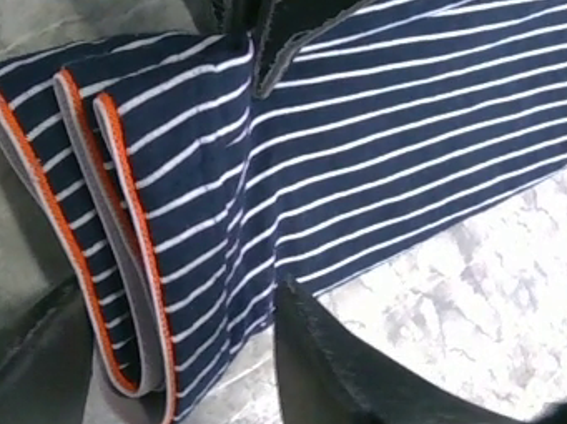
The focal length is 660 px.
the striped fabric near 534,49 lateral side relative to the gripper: right
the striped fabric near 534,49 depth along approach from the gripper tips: 3.6 inches
